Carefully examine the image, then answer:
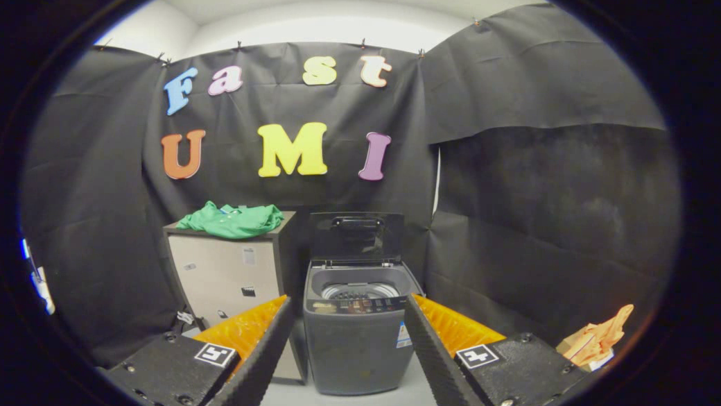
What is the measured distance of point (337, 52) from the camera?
104.6cm

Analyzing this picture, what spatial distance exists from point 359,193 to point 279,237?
73.8 cm

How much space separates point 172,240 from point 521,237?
117.8 centimetres

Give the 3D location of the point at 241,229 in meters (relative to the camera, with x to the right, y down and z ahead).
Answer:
(-0.284, 0.070, 0.478)

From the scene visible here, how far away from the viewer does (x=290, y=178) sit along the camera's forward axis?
3.649 feet

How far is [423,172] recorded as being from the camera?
3.939ft

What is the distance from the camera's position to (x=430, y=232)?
1215mm

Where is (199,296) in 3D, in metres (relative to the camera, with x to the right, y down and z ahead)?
(-0.528, 0.346, 0.523)

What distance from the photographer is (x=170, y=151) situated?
90.0cm

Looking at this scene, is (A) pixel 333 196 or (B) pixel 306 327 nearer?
(B) pixel 306 327

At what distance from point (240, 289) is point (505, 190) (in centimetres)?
100.8

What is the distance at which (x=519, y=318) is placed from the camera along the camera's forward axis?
1.941ft

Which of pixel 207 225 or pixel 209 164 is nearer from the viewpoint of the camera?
pixel 207 225

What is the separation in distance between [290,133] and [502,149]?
3.293ft

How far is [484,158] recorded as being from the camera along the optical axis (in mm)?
852

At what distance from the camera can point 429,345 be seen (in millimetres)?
88

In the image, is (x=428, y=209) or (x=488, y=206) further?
(x=428, y=209)

